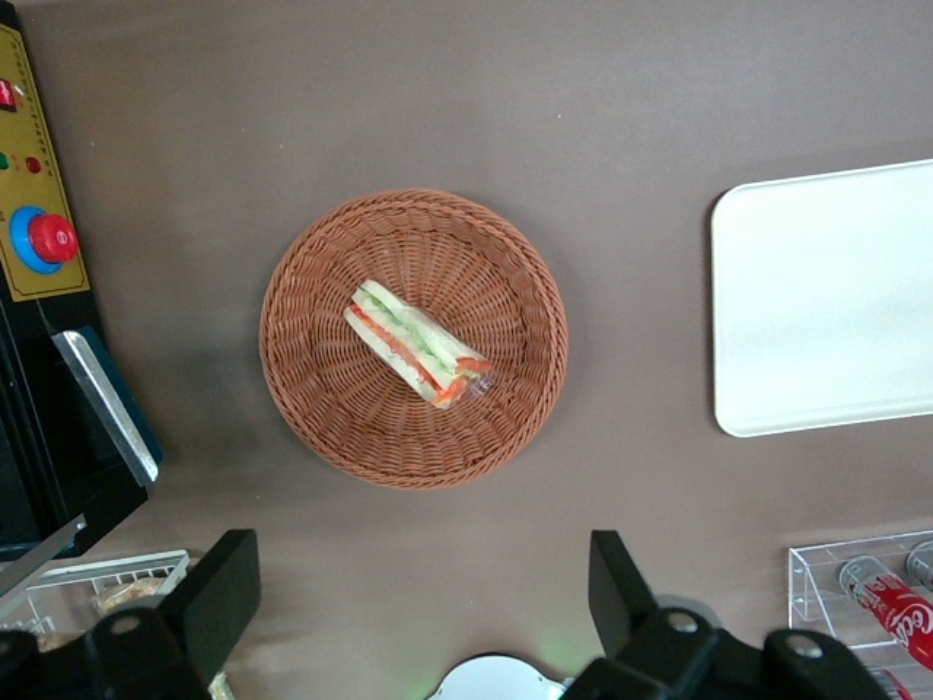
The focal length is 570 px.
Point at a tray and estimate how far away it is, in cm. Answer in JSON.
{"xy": [824, 301], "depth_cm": 58.0}
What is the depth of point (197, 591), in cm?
11.6
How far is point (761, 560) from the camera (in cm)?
66.6
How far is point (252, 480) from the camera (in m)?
0.64
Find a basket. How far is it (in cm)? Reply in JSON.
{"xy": [336, 411], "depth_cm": 59.1}
